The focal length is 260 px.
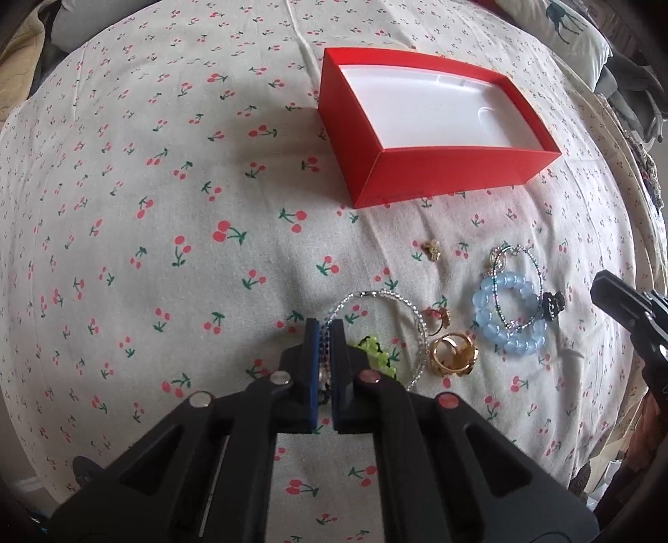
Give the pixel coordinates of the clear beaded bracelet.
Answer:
(388, 305)

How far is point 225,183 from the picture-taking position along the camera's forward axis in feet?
0.46

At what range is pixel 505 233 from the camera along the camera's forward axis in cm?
15.7

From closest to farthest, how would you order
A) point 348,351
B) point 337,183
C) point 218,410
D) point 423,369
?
1. point 218,410
2. point 348,351
3. point 423,369
4. point 337,183

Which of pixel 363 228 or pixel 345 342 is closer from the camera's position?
pixel 345 342

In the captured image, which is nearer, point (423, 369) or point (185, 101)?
point (423, 369)

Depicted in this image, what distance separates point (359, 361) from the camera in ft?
0.29

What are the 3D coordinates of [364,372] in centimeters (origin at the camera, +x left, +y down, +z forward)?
(-1.4, 3.7, 7.9)

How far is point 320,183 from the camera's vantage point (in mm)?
150

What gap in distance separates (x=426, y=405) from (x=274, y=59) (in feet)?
0.86

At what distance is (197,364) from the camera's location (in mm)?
115

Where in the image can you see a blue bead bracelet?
[509, 318]

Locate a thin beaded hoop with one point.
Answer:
(522,288)

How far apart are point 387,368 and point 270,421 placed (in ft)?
0.26

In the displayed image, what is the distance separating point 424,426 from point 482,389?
0.10m

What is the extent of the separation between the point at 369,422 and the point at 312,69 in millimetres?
241

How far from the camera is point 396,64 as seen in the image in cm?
13.5

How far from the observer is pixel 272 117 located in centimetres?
15.7

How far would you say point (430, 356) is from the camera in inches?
5.11

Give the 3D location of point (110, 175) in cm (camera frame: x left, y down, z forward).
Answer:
(16.3, -6.7, 13.7)
